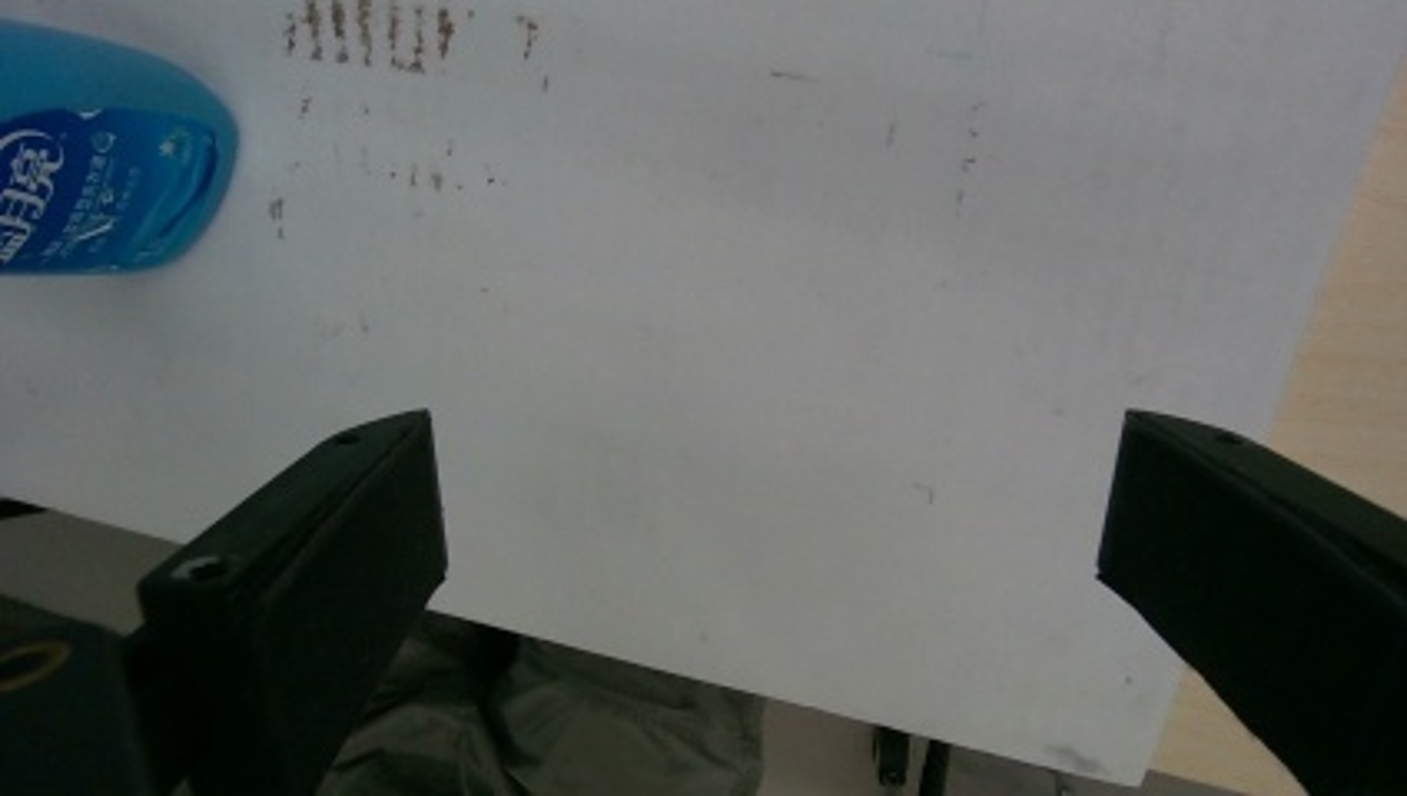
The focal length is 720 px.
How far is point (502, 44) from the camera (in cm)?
26.3
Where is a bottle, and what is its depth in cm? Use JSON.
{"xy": [104, 170], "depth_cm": 24.2}
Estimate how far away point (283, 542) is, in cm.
6.4
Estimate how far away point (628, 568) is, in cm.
29.5
